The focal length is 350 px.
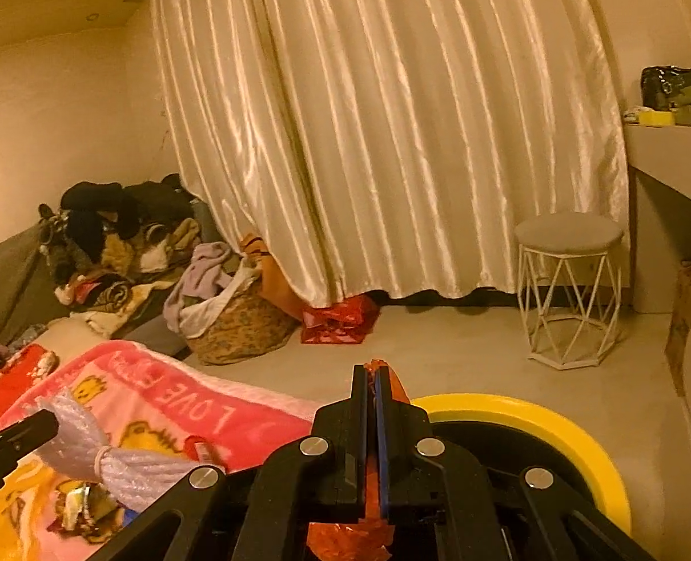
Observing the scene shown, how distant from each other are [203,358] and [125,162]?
1.778 meters

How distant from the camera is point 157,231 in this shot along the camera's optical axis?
1.682m

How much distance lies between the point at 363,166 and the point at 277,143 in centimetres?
39.1

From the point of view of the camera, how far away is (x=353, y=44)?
115.7 centimetres

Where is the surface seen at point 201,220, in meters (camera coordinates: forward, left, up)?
(1.906, 0.843, 0.354)

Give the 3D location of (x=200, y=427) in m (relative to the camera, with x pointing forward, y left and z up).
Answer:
(0.407, 0.195, -0.191)

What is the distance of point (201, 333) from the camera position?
1502 mm

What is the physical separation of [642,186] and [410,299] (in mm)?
1144

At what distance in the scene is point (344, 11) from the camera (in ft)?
3.618

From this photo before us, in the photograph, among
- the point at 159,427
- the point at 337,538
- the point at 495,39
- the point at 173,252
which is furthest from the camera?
the point at 173,252

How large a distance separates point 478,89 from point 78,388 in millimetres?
1473

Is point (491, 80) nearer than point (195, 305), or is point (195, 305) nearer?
point (491, 80)

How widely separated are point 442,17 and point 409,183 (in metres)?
0.669

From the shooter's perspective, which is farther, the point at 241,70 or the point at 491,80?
the point at 241,70

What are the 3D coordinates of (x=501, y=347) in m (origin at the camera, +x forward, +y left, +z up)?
(1.174, -0.565, -0.243)

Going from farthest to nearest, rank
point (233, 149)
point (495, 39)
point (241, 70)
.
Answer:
1. point (233, 149)
2. point (241, 70)
3. point (495, 39)

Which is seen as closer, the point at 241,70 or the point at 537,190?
the point at 537,190

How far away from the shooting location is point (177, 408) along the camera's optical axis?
1.460 feet

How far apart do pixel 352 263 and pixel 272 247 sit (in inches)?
14.53

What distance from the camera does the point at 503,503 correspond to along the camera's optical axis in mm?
62

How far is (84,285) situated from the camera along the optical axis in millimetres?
1450

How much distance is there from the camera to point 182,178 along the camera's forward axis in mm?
1875

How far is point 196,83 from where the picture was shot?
1582 mm
